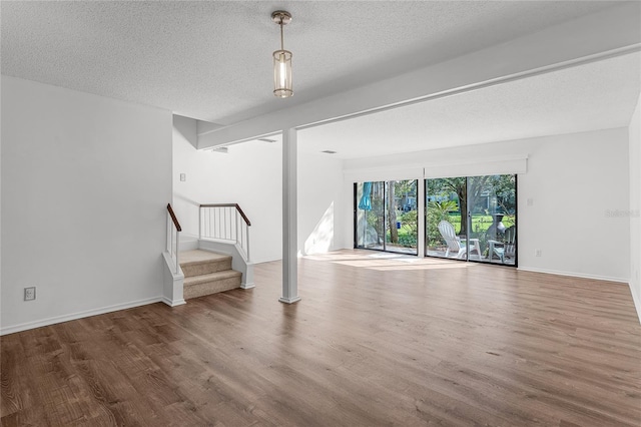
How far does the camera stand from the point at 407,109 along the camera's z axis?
4402mm

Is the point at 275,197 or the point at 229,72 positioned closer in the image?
the point at 229,72

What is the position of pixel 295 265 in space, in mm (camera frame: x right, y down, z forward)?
(-327, 687, 4422)

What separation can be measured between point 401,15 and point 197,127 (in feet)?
15.4

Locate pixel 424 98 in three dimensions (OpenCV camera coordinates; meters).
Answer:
(0.97, -1.07, 3.11)

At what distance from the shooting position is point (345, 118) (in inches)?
150

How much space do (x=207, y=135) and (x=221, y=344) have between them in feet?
12.9

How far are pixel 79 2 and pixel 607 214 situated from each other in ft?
23.8

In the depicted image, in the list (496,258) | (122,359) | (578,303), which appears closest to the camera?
(122,359)

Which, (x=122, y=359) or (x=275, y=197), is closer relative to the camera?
(x=122, y=359)

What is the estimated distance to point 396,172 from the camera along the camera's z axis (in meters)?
8.20

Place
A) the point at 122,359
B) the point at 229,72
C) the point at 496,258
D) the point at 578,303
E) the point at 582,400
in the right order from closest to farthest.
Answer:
1. the point at 582,400
2. the point at 122,359
3. the point at 229,72
4. the point at 578,303
5. the point at 496,258

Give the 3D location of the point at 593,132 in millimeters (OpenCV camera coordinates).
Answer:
(4605, -1360, 5605)

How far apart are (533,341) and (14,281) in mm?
5025

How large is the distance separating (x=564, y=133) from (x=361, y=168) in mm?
4430

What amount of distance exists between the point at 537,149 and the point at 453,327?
14.9ft

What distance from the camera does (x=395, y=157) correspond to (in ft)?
27.0

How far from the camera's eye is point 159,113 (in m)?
4.38

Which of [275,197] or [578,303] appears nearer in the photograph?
[578,303]

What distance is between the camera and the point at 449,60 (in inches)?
113

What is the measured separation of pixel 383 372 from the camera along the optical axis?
8.12ft

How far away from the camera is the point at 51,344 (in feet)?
9.88

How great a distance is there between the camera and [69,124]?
366 centimetres
